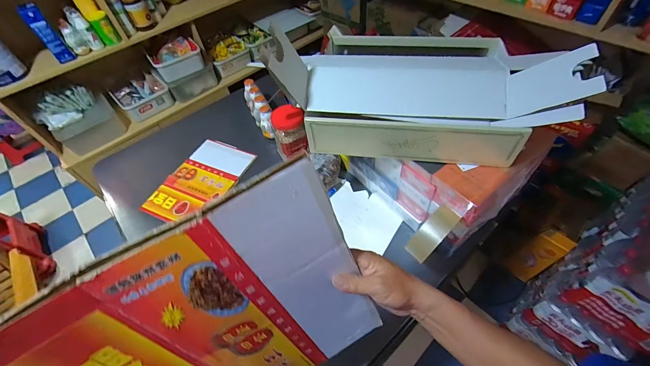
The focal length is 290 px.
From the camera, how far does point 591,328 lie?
3.095ft

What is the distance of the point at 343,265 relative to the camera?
0.35 m

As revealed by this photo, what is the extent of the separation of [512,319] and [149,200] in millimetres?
1376

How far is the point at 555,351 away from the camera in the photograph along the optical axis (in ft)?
3.49

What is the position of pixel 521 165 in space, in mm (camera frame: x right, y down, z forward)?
(410, -36, 610)

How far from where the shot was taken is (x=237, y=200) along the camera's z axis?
0.25 m

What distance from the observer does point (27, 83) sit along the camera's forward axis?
3.706 feet

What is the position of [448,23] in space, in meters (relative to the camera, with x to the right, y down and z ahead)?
(0.500, -0.644, 1.178)

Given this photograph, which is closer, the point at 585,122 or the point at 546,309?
the point at 546,309

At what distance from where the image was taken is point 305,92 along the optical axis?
1.948 ft

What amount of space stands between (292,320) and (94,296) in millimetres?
203

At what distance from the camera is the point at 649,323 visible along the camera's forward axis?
0.76 m

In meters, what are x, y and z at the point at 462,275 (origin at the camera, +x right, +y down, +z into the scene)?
(0.654, 0.442, 1.391)

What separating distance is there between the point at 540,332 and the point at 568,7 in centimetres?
110.8

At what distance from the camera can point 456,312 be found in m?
0.35

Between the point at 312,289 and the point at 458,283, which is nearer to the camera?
the point at 312,289

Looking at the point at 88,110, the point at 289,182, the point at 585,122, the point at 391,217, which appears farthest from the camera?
the point at 88,110

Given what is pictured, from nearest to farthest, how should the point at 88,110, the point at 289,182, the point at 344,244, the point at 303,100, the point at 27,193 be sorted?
the point at 289,182 → the point at 344,244 → the point at 303,100 → the point at 88,110 → the point at 27,193

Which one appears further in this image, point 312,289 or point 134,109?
point 134,109

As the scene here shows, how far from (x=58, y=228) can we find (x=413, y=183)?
2.06m

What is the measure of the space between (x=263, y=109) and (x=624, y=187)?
1331mm

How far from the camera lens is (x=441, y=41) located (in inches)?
34.21

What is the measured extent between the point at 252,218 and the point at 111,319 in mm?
154
